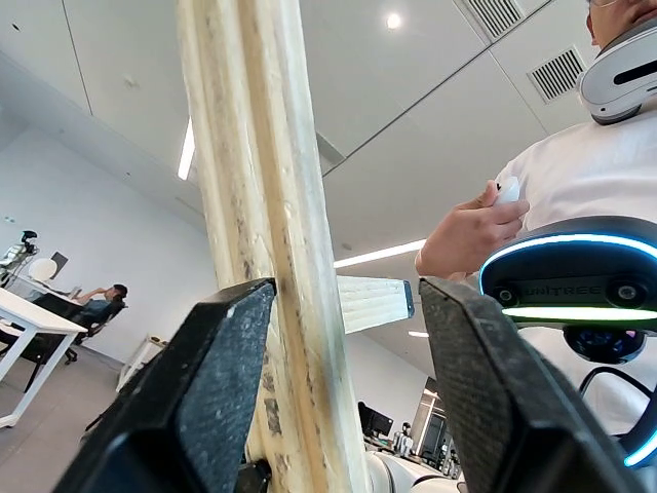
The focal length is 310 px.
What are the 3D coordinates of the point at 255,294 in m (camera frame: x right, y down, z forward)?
(-0.022, 0.008, 0.084)

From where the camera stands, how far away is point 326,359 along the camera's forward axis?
3.94 inches

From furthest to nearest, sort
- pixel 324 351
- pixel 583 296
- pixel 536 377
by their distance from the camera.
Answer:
pixel 583 296 > pixel 324 351 > pixel 536 377

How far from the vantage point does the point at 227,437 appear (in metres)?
0.067

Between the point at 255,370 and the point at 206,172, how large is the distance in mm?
81

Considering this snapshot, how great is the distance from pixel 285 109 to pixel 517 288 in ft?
0.491

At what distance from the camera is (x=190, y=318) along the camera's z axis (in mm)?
68

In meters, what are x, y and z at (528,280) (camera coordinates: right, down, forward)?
(0.095, 0.007, 0.156)

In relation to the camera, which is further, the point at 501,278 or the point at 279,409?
the point at 501,278

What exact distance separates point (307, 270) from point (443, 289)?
43mm

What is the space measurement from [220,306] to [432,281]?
0.055m

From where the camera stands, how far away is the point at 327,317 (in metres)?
0.101

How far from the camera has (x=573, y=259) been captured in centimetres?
13.7

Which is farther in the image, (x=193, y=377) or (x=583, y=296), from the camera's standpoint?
(x=583, y=296)

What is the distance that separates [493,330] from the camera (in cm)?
6.3

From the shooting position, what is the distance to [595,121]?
0.429 m

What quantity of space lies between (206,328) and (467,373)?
0.056 metres

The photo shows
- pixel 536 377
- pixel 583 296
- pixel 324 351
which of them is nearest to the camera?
pixel 536 377

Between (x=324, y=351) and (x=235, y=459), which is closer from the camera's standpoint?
(x=235, y=459)

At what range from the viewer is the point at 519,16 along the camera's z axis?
3.765 feet

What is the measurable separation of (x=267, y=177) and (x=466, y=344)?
79mm

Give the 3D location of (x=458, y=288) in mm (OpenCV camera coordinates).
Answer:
(31, 6, 80)

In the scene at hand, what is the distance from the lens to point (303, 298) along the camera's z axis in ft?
0.328
